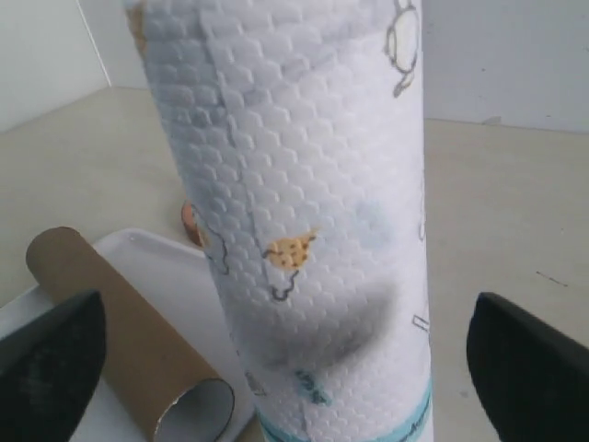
From the camera, how far is the point at (320,223)? Measure in mm.
Answer: 127
From the camera, how far is the point at (447,365)? Measure in mm.
Answer: 286
From the camera, how far is the point at (360,389)? Measure in mm.
Answer: 159
From the camera, how far is the point at (208,360)? Measure in mm.
Answer: 323
From the camera, how far is the point at (530,141)? Measure in mm.
Answer: 502
From the camera, how far is the point at (101,365)? Measure in mm.
Answer: 117
